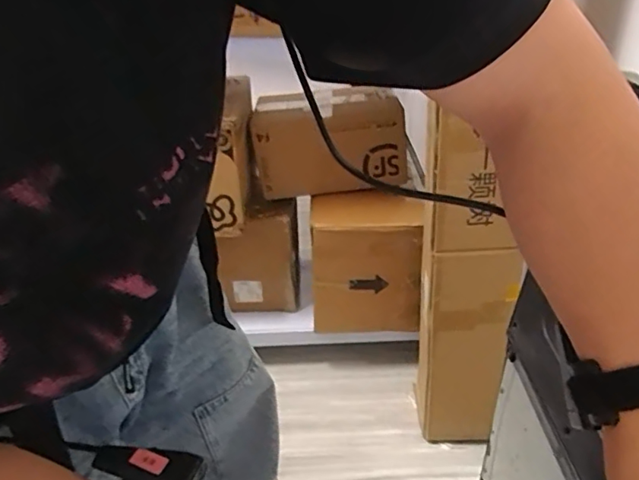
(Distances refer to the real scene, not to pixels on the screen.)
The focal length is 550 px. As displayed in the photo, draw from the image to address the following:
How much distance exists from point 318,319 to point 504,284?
1.895 feet

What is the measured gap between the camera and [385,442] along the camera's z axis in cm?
138.2

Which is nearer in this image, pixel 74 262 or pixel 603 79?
pixel 603 79

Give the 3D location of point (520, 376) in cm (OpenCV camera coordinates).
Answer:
(21.5, 14.6, 55.9)

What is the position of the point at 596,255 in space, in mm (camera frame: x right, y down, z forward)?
(132, 7, 249)

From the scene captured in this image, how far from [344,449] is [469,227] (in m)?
0.68

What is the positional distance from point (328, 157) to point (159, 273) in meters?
1.13

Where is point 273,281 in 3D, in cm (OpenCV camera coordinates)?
(-12.8, 12.1, 155.2)

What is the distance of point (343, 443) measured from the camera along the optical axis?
1.39m

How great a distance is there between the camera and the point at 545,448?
49.7 cm

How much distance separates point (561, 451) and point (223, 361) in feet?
1.33

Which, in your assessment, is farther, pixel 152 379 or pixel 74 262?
pixel 152 379

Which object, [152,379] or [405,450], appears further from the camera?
[405,450]

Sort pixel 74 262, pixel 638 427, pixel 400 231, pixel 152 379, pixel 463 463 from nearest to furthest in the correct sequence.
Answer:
pixel 638 427 → pixel 74 262 → pixel 152 379 → pixel 463 463 → pixel 400 231

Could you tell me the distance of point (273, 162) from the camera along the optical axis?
1.48 m

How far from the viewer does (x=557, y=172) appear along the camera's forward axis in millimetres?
259

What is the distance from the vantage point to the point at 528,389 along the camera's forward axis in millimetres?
538

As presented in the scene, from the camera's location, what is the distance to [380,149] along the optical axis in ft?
4.73

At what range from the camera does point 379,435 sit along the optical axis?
4.597 ft

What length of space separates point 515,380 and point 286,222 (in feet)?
3.17

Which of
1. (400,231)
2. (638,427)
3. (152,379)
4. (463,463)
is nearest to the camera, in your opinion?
(638,427)

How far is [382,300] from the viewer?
147.6cm

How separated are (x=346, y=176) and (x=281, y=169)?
0.572 ft
